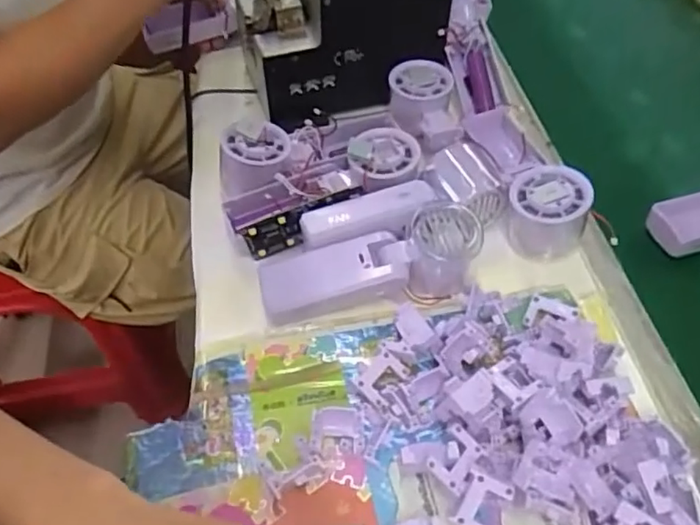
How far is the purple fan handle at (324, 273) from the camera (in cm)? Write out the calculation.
Opposite edges: (261, 295), (409, 259)
Actual size ≈ 11.6 cm
Size in the image = √((409 − 261)² + (295 − 259)²) = 152 px
Focal length ≈ 580 px
Depth = focal length × actual size / size in the image = 580 × 11.6 / 152 = 44.3 cm
